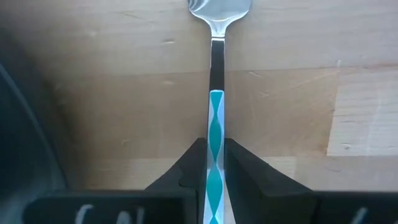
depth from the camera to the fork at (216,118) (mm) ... 96
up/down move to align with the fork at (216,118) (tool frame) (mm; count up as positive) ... +19
